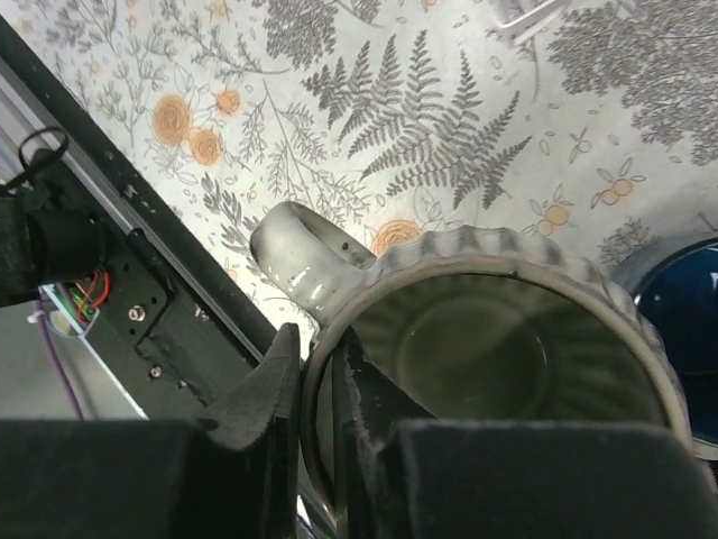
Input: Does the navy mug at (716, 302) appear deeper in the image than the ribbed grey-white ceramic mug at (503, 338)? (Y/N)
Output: Y
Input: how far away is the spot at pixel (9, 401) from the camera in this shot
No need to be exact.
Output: approximately 49 cm
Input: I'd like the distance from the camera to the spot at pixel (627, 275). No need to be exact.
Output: approximately 25 cm
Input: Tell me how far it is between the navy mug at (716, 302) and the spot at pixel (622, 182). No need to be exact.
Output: approximately 8 cm
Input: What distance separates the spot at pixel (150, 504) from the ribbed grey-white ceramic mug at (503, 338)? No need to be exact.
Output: approximately 14 cm
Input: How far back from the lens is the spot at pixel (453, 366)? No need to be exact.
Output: approximately 16 cm
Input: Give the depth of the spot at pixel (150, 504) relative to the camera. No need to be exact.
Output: approximately 3 cm
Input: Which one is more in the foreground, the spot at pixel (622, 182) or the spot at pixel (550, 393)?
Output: the spot at pixel (550, 393)
